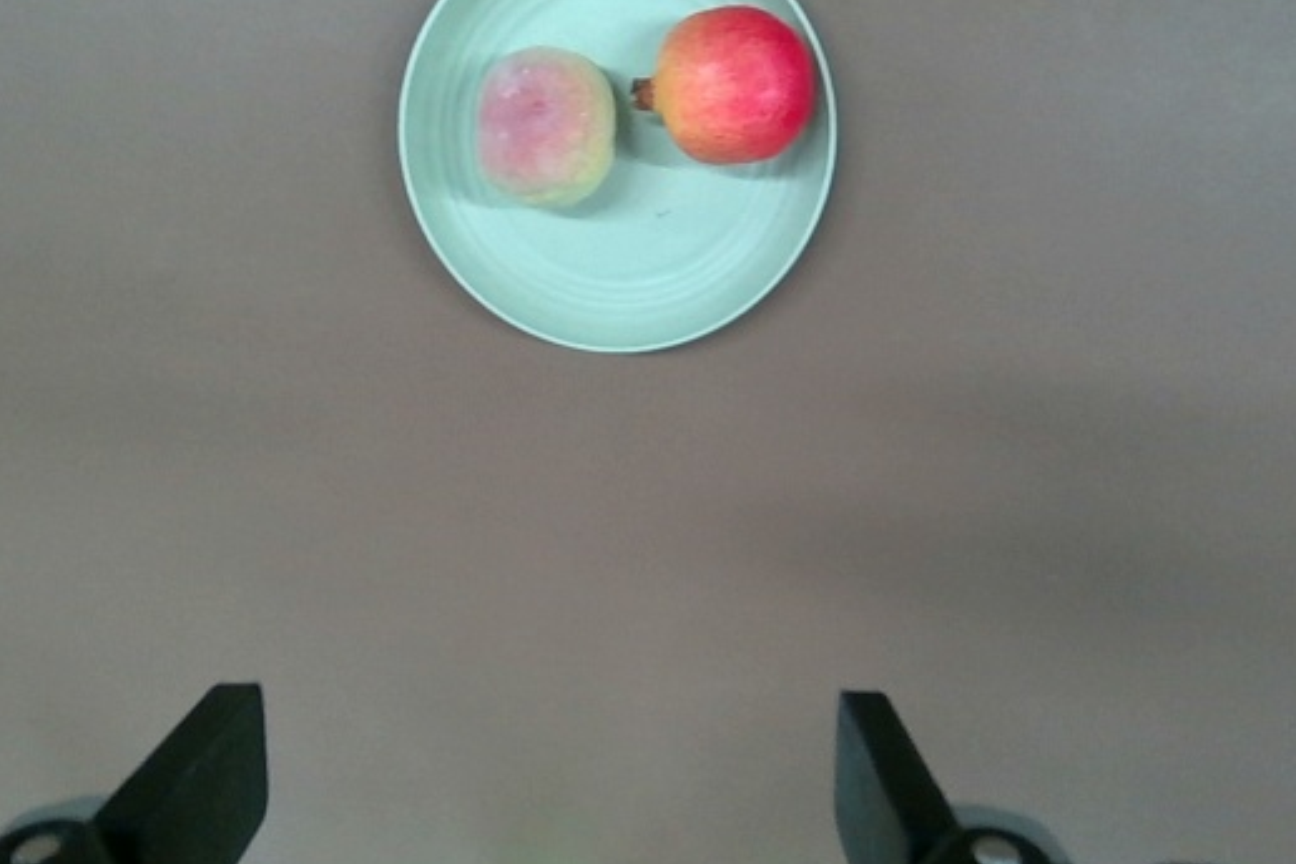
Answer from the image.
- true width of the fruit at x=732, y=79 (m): 0.08
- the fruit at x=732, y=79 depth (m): 0.46
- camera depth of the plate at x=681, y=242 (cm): 53
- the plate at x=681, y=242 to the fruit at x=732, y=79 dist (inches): 4
